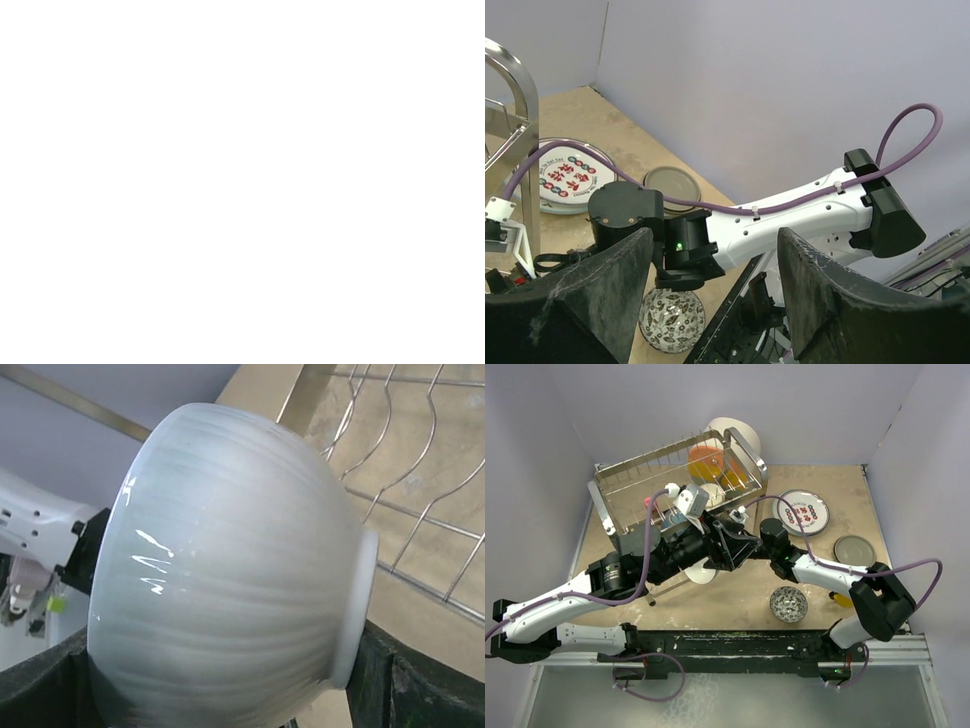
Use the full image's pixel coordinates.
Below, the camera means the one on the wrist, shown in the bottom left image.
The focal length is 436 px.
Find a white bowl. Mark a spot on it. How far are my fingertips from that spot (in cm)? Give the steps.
Where the fingertips would meet: at (233, 602), depth ≈ 15.0 cm
White bowl: at (219, 574), depth ≈ 10.1 cm
Ahead = object depth - fingertip depth = 10.1 - 15.0 = -4.9 cm
Right of the fingertips ≈ -0.3 cm
Down from the fingertips ≈ -1.2 cm
Straight-line distance = sqrt(ahead^2 + right^2 + down^2) = sqrt((-4.9)^2 + (-0.3)^2 + (-1.2)^2) = 5.1 cm
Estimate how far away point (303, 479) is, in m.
0.112
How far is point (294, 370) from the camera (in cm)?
47.0
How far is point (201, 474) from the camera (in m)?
0.104
